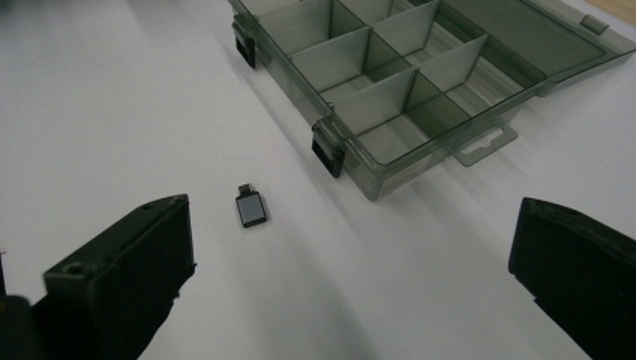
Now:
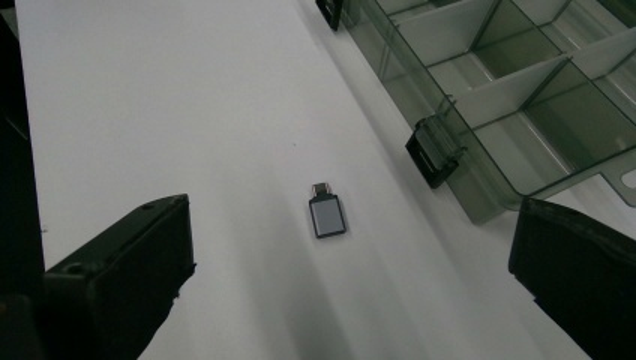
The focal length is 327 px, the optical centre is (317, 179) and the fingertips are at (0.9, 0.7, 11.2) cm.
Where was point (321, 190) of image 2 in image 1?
[245, 189]
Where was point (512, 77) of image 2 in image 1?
[379, 84]
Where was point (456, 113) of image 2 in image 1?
[335, 113]
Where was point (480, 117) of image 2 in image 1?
[368, 120]
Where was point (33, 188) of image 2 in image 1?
out of view
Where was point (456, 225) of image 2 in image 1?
[357, 204]
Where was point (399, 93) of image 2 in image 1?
[306, 110]
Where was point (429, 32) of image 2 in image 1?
[321, 60]
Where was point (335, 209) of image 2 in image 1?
[257, 202]
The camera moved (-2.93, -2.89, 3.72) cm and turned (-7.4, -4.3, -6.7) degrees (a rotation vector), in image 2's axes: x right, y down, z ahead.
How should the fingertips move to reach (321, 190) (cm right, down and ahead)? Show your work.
Match in image 1: (245, 189)
Lens distortion: small
Corrected for the turn = (245, 189) rotated by (7.4, 4.3, 6.7) degrees = (272, 140)
Shift in y = 140 - 190 = -50 px
Pixels from centre = 140 - 179 = -39 px
Depth = (focal length * move down - pixels from centre * move ahead) / shift = (327 * (-2.89) - (-39) * 3.72) / (-50) = (-945.03 - (-145.08)) / (-50) = -799.95 / (-50) = 16.0 cm
Right of the camera = (x - centre x) * depth / focal length = (321 - 317) * 16.0 / 327 = 0.2 cm
Down from the camera = (y - centre y) * depth / focal length = (190 - 179) * 16.0 / 327 = 0.5 cm
From the fingertips = (right, down, depth) - fingertips = (0.2, 0.5, 16.0) - (0.9, 0.7, 11.2) = (-0.7, -0.2, 4.8) cm
Would the fingertips close on that exact spot? no
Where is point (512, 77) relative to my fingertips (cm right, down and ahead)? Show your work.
Match in image 1: (379, 84)
Lens distortion: small
Corrected for the turn = (379, 84) rotated by (7.4, 4.3, 6.7) degrees = (422, 44)
Shift in x = 422 - 512 = -90 px
Pixels from centre = 422 - 317 = 105 px
Depth = (focal length * move right - pixels from centre * move ahead) / shift = (327 * (-2.93) - 105 * 3.72) / (-90) = (-958.11 - 390.6) / (-90) = -1348.71 / (-90) = 15.0 cm
Right of the camera = (x - centre x) * depth / focal length = (512 - 317) * 15.0 / 327 = 8.9 cm
Down from the camera = (y - centre y) * depth / focal length = (77 - 179) * 15.0 / 327 = -4.7 cm
From the fingertips = (right, down, depth) - fingertips = (8.9, -4.7, 15.0) - (0.9, 0.7, 11.2) = (8.0, -5.4, 3.8) cm
Would the fingertips close on that exact spot? no
